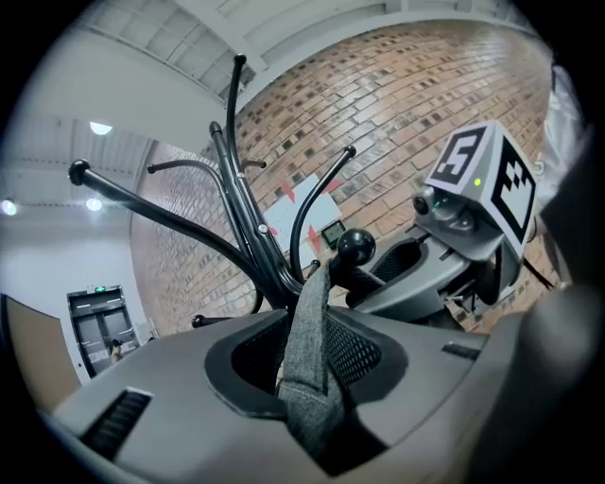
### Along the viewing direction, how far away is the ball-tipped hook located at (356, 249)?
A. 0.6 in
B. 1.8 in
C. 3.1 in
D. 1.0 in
C

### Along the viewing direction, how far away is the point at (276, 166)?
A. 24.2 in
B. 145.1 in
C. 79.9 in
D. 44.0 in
A

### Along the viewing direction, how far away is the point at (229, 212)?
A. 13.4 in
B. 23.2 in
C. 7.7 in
C

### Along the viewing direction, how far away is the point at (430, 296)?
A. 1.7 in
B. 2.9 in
B

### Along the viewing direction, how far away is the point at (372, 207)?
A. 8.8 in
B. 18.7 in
B

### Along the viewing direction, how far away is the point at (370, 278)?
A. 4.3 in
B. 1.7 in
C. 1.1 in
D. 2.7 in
A

